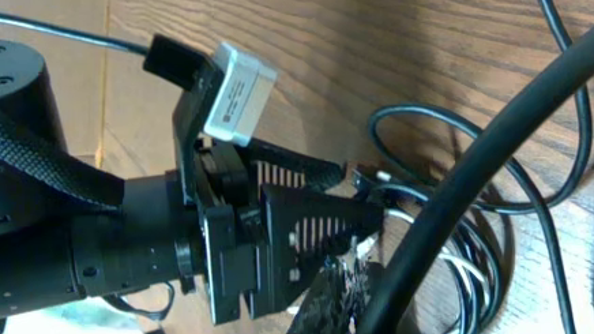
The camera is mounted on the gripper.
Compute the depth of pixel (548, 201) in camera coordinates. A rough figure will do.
19 centimetres
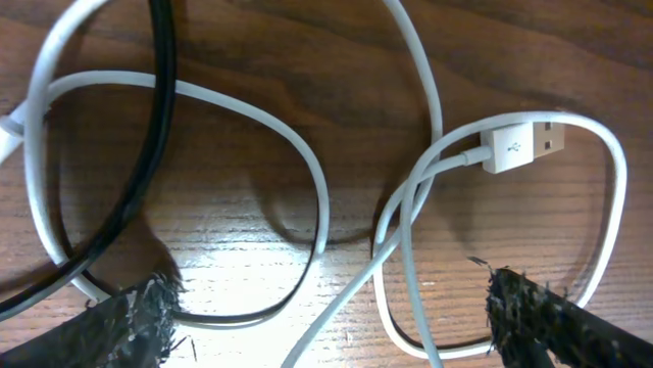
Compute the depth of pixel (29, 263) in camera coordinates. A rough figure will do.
9 centimetres
